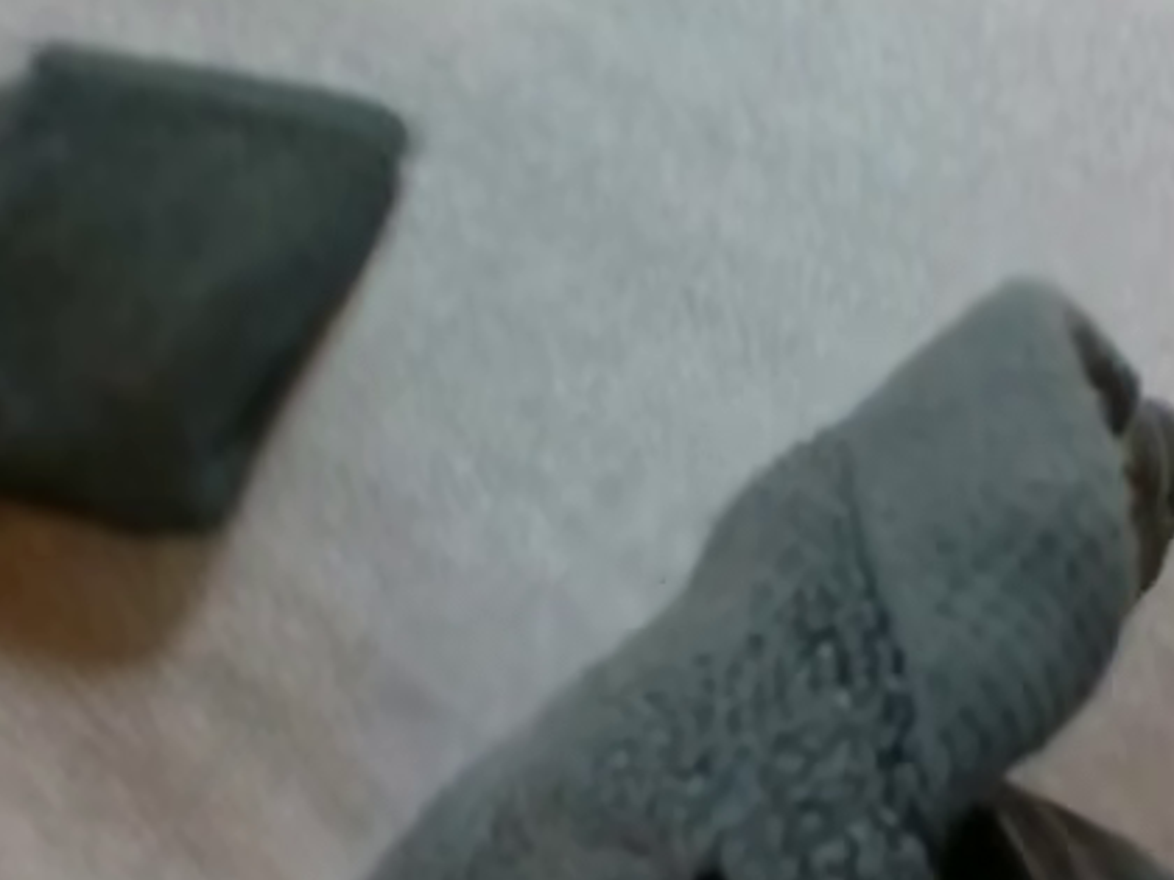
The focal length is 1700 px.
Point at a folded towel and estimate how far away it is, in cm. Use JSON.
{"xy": [127, 319], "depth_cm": 47.2}
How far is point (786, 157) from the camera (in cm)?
50.3
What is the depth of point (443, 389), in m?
0.488
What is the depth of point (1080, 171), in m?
0.490
